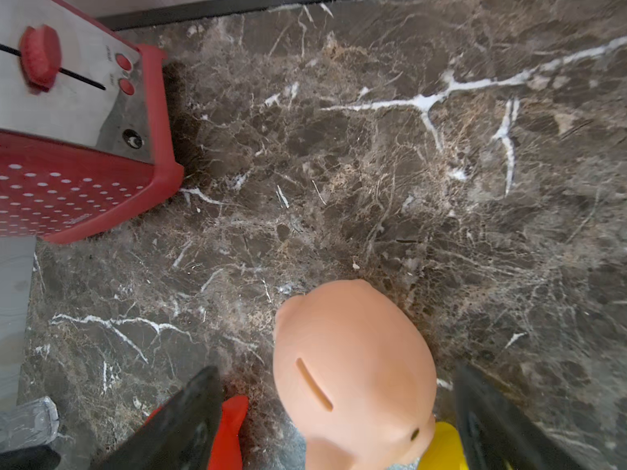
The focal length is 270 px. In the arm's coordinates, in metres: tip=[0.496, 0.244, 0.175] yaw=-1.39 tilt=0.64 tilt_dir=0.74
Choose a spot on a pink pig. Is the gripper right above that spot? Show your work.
Pink pig: pixel (353, 375)
Going straight down, the gripper lands at: (389, 317)
Offset right in the picture ≈ -0.015 m
Offset up in the picture ≈ -0.025 m
Picture right, in the arm's axes = (cos(yaw), sin(yaw)) = (cos(-1.39), sin(-1.39)) = (0.180, -0.984)
Picture up, in the arm's axes = (-sin(yaw), cos(yaw)) = (0.984, 0.180)
Move = offset right × picture right + offset up × picture up = -0.015 × (0.180, -0.984) + (-0.025) × (0.984, 0.180) = (-0.027, 0.010) m
New position = tip + move = (0.496, 0.244) + (-0.027, 0.010) = (0.469, 0.254) m
Length of the move = √((-0.027)² + 0.010²) = 0.029 m
Lined up (within 0.02 m)? 0.029 ≥ 0.02, so no
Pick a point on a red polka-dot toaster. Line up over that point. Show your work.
Red polka-dot toaster: pixel (51, 150)
Going straight down, the gripper lands at: (389, 317)
Offset right in the picture ≈ -0.264 m
Offset up in the picture ≈ 0.114 m
Picture right, in the arm's axes = (cos(yaw), sin(yaw)) = (cos(-1.39), sin(-1.39)) = (0.180, -0.984)
Picture up, in the arm's axes = (-sin(yaw), cos(yaw)) = (0.984, 0.180)
Move = offset right × picture right + offset up × picture up = -0.264 × (0.180, -0.984) + 0.114 × (0.984, 0.180) = (0.065, 0.280) m
New position = tip + move = (0.496, 0.244) + (0.065, 0.280) = (0.561, 0.524) m
Length of the move = √(0.065² + 0.280²) = 0.287 m
Lined up before moving (within 0.02 m)? 0.287 ≥ 0.02, so no
